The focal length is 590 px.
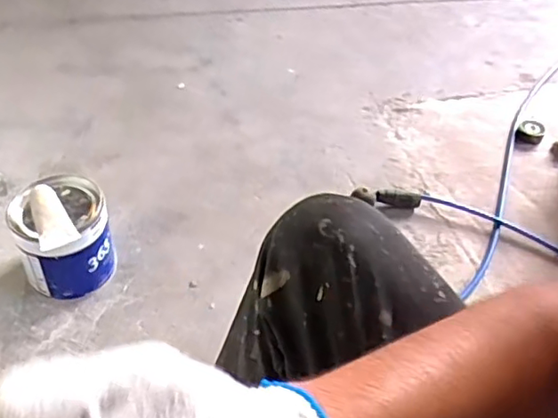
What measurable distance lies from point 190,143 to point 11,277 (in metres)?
0.481

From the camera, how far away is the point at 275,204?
118.2cm

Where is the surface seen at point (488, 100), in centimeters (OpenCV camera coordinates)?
(53.0, -27.5, 153.4)

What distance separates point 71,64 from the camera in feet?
5.398

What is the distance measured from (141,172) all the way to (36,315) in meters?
0.388

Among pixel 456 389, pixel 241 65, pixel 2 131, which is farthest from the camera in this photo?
pixel 241 65

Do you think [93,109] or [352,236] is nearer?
[352,236]

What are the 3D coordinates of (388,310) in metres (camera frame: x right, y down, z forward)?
(0.083, 0.078, 0.458)

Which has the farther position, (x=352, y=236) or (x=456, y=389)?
(x=352, y=236)

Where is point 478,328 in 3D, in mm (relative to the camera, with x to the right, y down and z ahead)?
(108, 65, 329)

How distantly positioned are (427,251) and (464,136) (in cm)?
40.7

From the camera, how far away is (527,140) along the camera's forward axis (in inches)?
54.73

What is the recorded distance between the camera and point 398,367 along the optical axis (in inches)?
11.26

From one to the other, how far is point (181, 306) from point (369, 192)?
0.424 metres

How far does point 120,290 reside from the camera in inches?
39.40

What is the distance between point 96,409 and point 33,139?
1257 mm

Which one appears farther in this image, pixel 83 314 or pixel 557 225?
pixel 557 225

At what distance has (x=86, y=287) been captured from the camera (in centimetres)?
98.5

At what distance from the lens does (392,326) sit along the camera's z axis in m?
0.453

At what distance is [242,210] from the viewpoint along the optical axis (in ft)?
3.844

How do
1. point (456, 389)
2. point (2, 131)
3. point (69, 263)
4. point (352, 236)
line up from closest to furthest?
point (456, 389) < point (352, 236) < point (69, 263) < point (2, 131)

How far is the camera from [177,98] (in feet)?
4.757

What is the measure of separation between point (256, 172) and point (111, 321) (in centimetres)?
44.6
